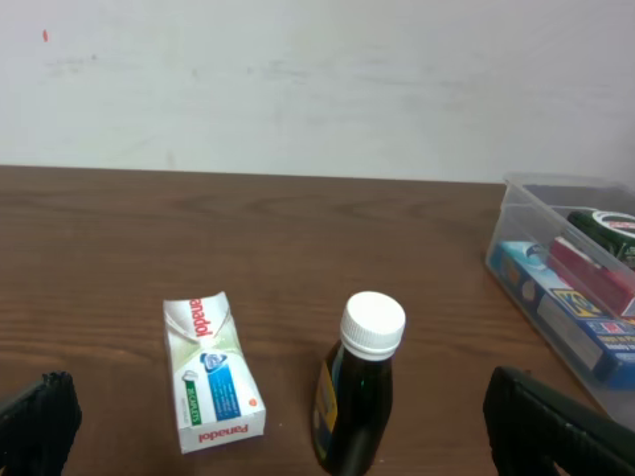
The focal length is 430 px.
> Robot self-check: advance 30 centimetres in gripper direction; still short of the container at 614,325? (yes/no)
no
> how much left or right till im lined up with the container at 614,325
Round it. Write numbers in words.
twenty-four centimetres to the right
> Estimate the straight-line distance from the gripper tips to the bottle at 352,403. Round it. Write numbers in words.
fourteen centimetres
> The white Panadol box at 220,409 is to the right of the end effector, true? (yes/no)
no
